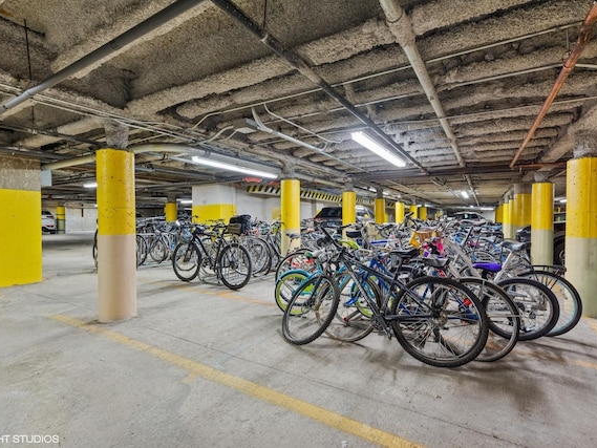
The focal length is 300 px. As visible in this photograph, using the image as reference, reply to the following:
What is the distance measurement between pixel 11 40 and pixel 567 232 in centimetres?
589

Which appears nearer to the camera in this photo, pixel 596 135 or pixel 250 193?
pixel 596 135

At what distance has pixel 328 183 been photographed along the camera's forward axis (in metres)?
8.86

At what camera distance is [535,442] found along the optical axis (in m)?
1.47

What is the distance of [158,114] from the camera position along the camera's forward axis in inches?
137

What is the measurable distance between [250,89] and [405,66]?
1429 mm

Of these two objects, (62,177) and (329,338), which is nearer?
(329,338)

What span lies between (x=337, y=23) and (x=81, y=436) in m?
2.86

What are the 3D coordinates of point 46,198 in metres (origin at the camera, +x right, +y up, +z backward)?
(-13.19, 1.32, -16.33)

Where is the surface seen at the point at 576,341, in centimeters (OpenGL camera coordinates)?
(252, -106, -265)

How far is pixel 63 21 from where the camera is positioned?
7.57 feet

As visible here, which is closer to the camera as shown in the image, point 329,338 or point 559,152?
point 329,338

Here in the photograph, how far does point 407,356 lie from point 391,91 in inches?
93.3

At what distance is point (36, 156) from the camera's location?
17.1ft

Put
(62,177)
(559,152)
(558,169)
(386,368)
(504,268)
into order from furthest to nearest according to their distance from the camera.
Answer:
(62,177) → (558,169) → (559,152) → (504,268) → (386,368)

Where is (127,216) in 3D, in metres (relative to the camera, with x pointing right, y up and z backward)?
(-1.87, 0.08, -3.39)

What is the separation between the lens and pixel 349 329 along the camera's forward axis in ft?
9.78

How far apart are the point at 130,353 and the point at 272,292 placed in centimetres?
228

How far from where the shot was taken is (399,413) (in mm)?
1721

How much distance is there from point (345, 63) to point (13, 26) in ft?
8.77

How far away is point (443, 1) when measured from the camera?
165 centimetres

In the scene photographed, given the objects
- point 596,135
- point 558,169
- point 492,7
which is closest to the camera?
point 492,7

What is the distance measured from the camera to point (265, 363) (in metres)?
2.35
